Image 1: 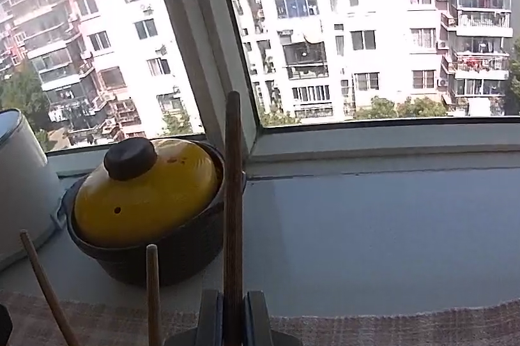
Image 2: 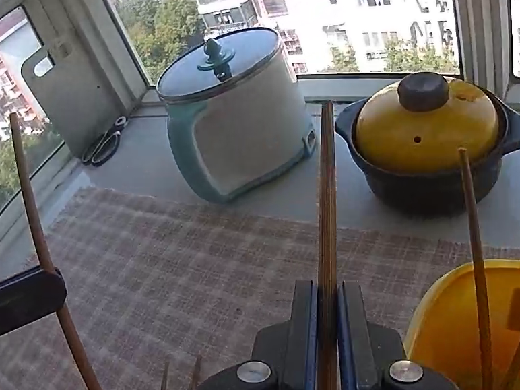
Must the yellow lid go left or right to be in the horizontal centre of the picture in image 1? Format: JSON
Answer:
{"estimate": "right"}
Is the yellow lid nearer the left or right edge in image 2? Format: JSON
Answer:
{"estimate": "right"}
